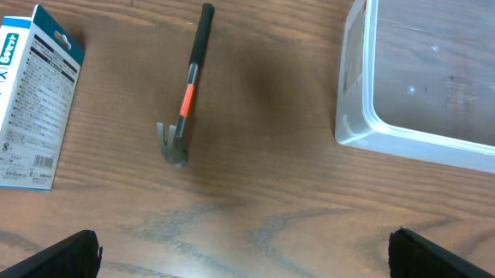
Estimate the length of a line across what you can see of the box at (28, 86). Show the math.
True size ≈ 14.5 cm
Edges: (4, 186), (47, 13)
Size in the image = sqrt((47 - 4)^2 + (186 - 13)^2) = 178 px
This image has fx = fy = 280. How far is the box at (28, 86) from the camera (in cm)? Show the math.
Distance = focal length * true size / size in the image = 280 * 14.5 / 178 = 22.8 cm
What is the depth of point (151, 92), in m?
0.293
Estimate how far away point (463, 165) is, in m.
0.287
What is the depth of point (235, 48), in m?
0.312
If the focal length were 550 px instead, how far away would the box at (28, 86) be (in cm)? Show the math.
Distance = focal length * true size / size in the image = 550 * 14.5 / 178 = 44.8 cm
